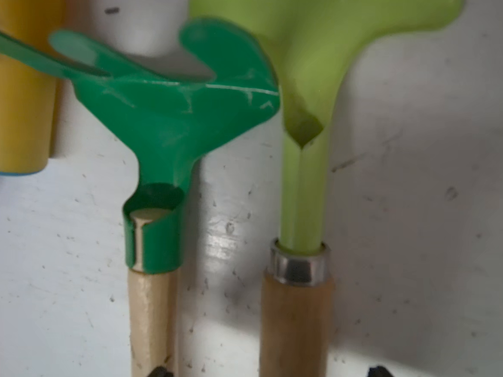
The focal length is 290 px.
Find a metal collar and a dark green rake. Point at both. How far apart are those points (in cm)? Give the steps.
Metal collar: pixel (299, 264), depth ≈ 8.7 cm
Dark green rake: pixel (174, 114), depth ≈ 8.8 cm
Offset in the image plane ≈ 5.7 cm
Depth offset = 8.8 − 8.7 = 0.1 cm
Distance = √(offset in the image plane² + depth offset²) = √(5.7² + 0.1²) = 5.7 cm
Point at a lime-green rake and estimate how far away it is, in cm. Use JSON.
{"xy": [303, 95], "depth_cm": 8.3}
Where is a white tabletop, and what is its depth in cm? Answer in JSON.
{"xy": [500, 229], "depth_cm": 8.9}
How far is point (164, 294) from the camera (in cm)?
10.0
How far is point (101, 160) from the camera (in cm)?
10.7
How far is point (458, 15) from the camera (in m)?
0.076
